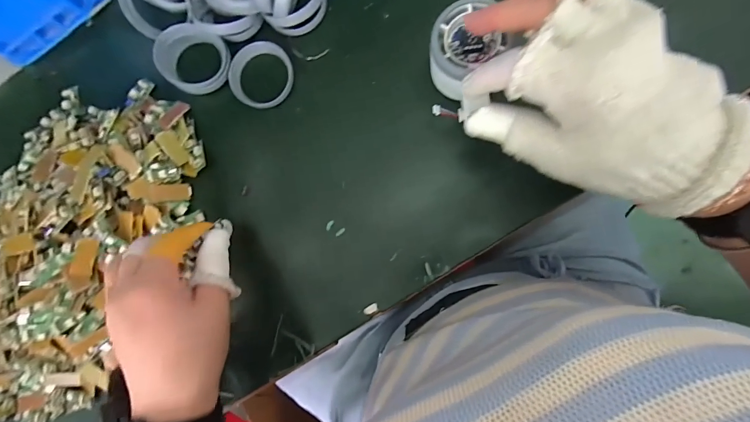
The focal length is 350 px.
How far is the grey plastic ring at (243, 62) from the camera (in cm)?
32.1
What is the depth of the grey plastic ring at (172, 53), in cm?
31.9
